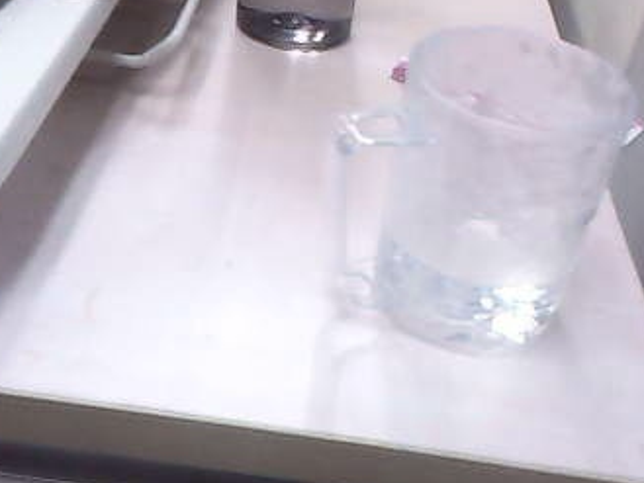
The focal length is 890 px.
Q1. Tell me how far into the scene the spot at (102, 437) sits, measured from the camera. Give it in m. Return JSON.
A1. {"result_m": 0.304}

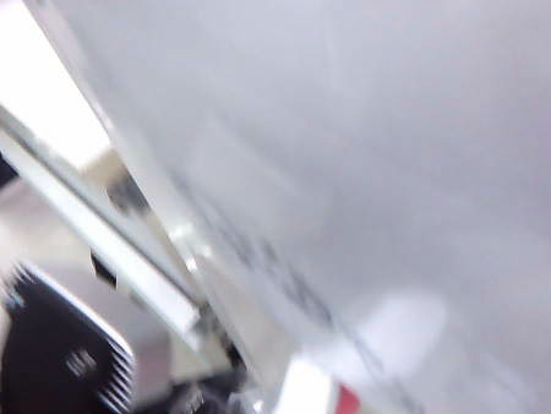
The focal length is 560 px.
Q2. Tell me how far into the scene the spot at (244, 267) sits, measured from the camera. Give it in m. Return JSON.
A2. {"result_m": 0.164}

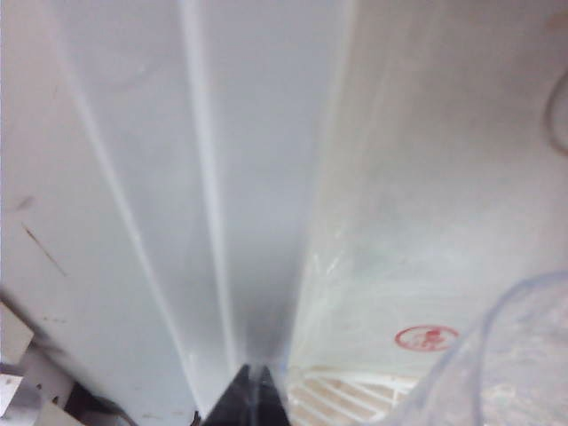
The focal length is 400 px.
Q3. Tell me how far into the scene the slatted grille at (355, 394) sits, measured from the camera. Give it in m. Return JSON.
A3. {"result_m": 0.204}

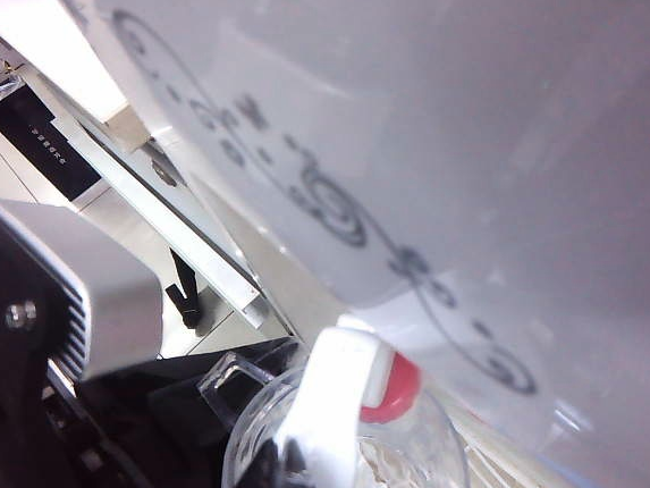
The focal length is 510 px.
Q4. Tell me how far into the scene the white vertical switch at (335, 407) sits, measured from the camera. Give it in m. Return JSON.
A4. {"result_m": 0.101}

